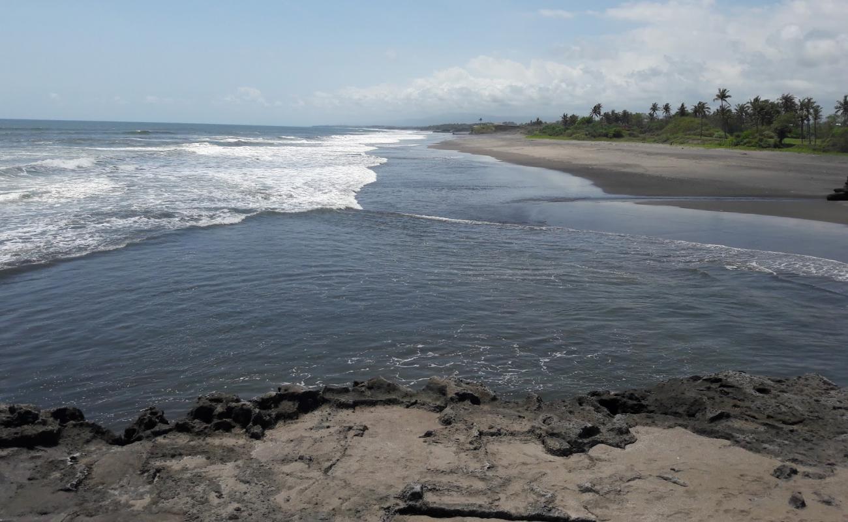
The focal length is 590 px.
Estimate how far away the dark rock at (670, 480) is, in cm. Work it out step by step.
Endpoints: (656, 475), (688, 486)
True span ≈ 28.1 cm
Apparent span = √((688 - 656)² + (486 - 475)²) = 34 px
Depth = focal length · true span / apparent span = 590 · 28.1 / 34 = 487.6 cm
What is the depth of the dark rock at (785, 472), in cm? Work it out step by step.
Endpoints: (772, 471), (798, 471)
True span ≈ 22.3 cm
Apparent span = 798 - 772 = 26 px
Depth = focal length · true span / apparent span = 590 · 22.3 / 26 = 506.0 cm
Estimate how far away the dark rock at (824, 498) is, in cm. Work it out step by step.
Endpoints: (813, 493), (838, 502)
True span ≈ 21.3 cm
Apparent span = √((838 - 813)² + (502 - 493)²) = 27 px
Depth = focal length · true span / apparent span = 590 · 21.3 / 27 = 465.4 cm
